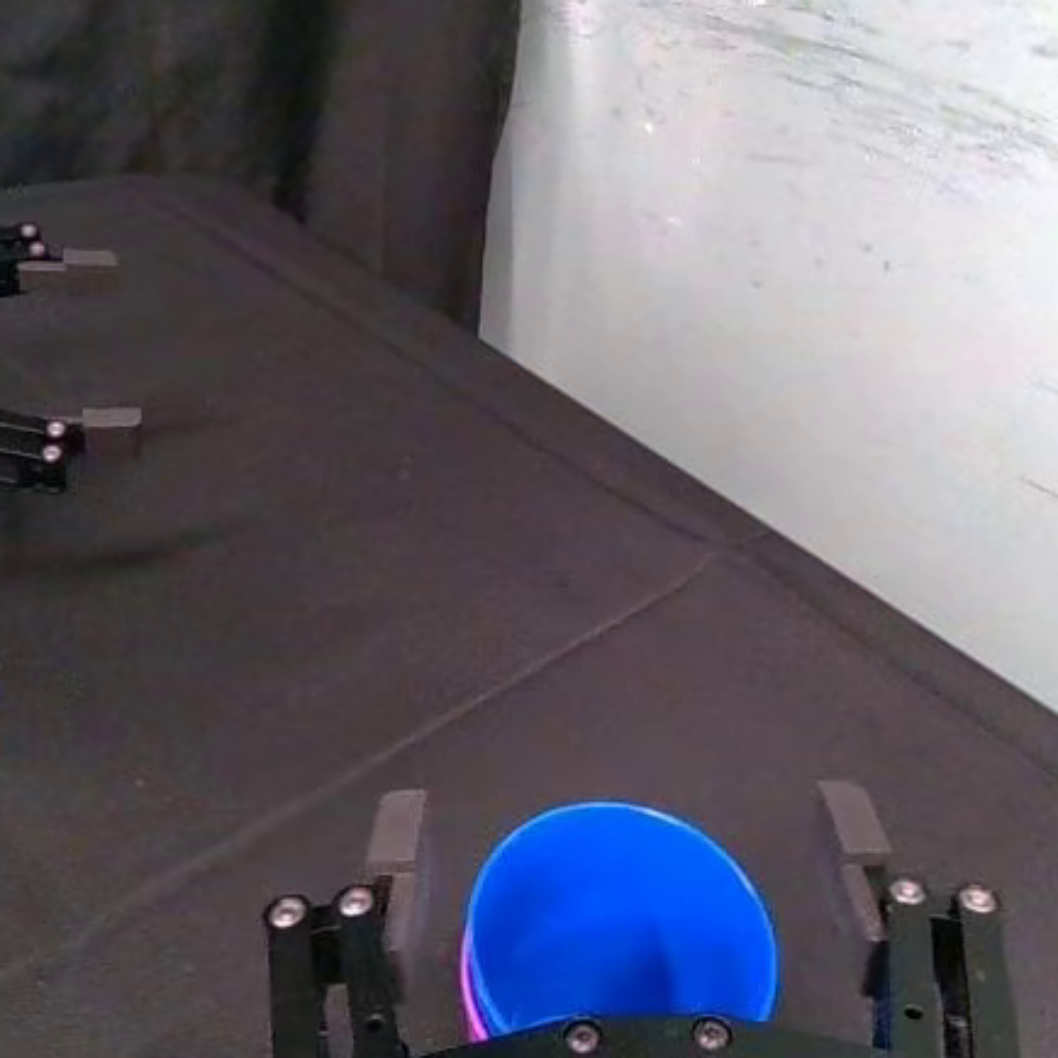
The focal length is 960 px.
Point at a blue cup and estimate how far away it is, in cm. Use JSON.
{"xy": [608, 908], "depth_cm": 23.7}
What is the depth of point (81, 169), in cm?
71.7
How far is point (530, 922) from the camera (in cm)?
23.3
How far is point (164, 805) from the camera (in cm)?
31.1
